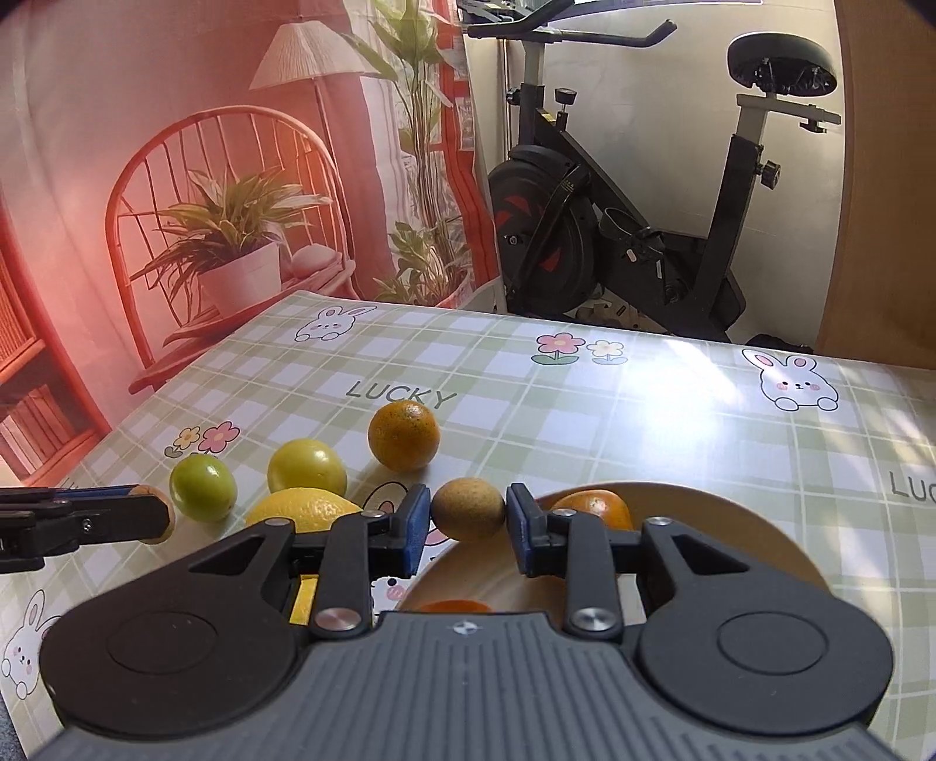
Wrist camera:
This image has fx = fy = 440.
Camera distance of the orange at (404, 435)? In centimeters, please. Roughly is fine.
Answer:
25 cm
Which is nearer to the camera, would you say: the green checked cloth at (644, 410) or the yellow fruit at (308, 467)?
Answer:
the yellow fruit
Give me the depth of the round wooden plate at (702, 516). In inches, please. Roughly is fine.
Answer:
7 in
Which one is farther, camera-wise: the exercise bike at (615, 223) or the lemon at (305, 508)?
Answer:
the exercise bike
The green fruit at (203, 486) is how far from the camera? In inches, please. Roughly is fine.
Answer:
9 in
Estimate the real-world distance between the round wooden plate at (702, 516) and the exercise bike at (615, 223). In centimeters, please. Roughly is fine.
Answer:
67 cm
